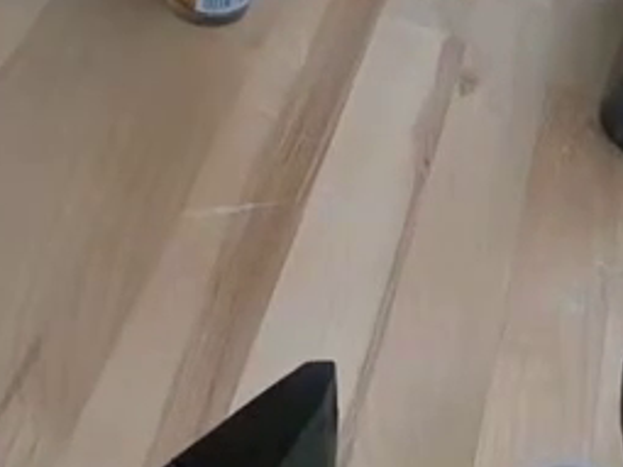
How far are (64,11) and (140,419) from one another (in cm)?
19.4

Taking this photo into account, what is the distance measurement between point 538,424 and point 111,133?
21.3 centimetres

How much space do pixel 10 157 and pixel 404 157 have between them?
0.165 meters

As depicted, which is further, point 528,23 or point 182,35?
point 528,23

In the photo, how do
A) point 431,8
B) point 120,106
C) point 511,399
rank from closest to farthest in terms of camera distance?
point 511,399, point 120,106, point 431,8

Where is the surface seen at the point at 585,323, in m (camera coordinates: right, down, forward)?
(0.120, 0.040, 0.335)

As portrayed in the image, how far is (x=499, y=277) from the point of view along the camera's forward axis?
340 mm

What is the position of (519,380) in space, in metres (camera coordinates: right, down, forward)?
(0.085, 0.060, 0.316)

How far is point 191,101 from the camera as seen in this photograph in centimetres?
35.9

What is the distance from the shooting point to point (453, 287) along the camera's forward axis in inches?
13.12

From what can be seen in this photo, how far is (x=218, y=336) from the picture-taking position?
0.999 feet

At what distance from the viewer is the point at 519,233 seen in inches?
13.93

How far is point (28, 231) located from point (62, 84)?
2.88 inches

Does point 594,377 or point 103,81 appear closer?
point 594,377

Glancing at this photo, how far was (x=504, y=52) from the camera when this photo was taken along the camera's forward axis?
1.356 ft

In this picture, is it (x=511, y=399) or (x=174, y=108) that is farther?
(x=174, y=108)

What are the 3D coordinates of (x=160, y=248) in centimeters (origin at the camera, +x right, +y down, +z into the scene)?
(-5.8, 0.6, 31.9)

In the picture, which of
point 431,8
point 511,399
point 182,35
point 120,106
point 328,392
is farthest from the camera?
point 431,8

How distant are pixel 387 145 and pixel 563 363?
12.6 cm

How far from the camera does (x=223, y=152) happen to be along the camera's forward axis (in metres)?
0.348

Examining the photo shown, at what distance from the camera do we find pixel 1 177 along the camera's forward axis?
32.3cm

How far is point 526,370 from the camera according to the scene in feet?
1.048
